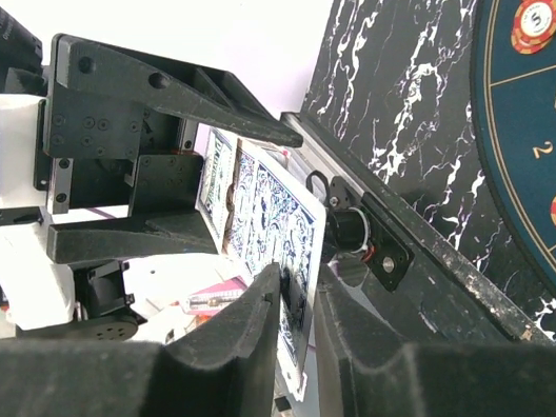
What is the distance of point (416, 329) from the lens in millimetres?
507

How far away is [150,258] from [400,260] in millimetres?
316

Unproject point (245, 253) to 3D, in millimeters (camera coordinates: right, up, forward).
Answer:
(-15, -22, 199)

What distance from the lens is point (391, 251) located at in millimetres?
539

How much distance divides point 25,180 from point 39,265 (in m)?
0.20

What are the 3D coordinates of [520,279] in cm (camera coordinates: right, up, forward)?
(23.3, -6.8, 38.1)

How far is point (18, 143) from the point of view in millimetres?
216

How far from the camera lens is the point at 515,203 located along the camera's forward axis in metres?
0.38

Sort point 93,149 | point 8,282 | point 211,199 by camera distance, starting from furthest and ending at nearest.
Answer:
point 8,282
point 211,199
point 93,149

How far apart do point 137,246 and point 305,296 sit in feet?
0.46

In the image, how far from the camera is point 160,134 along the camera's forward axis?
0.864 ft

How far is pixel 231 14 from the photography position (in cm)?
65.1

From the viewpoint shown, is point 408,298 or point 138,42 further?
point 138,42

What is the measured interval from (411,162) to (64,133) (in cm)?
40.0

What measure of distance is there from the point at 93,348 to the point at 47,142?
0.690 ft

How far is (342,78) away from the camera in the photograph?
629mm

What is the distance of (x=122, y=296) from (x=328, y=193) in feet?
1.08

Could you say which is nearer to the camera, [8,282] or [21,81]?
[21,81]

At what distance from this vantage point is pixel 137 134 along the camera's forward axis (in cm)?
24.2

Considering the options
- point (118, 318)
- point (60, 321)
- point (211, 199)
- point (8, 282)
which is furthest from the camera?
point (118, 318)

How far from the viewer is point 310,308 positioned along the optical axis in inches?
5.34

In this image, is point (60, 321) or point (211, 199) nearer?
point (211, 199)

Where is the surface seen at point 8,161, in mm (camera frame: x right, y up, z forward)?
(-136, 24, 216)
